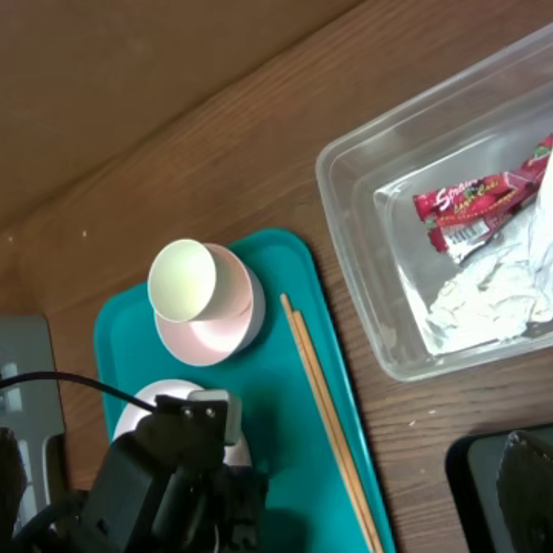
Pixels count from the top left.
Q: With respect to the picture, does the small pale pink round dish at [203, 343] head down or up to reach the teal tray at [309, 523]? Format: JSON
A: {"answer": "down"}
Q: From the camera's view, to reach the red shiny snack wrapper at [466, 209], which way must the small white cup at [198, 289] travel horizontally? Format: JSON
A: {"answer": "right"}
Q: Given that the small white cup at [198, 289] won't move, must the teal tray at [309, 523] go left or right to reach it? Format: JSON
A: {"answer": "left"}
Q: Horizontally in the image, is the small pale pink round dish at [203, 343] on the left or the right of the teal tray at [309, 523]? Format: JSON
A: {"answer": "left"}
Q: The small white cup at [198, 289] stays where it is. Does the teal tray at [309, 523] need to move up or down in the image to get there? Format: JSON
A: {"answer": "up"}
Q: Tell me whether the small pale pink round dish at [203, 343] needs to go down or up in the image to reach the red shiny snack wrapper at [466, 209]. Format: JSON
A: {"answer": "up"}
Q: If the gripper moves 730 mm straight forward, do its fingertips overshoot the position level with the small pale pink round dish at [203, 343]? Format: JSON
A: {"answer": true}
